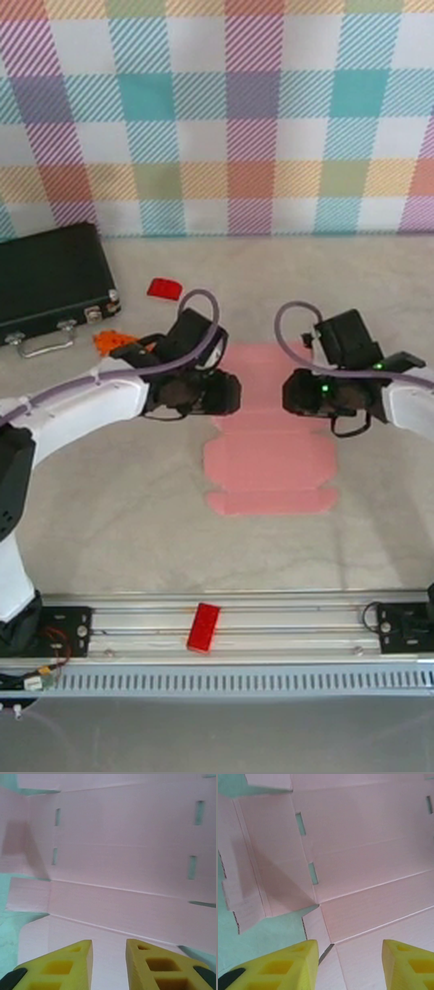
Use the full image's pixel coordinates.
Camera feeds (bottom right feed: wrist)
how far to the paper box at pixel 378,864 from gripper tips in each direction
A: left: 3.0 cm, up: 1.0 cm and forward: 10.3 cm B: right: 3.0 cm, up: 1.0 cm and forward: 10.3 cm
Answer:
B
